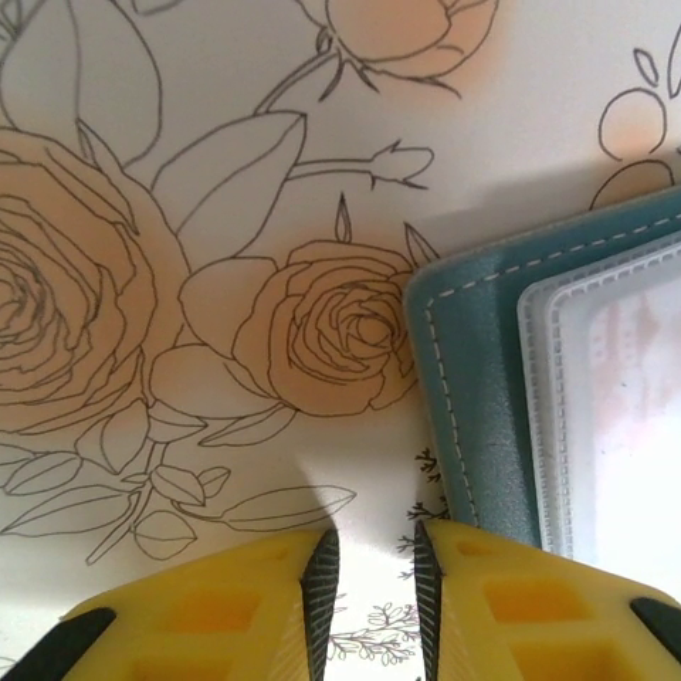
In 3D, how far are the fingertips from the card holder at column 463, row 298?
About 4.8 centimetres

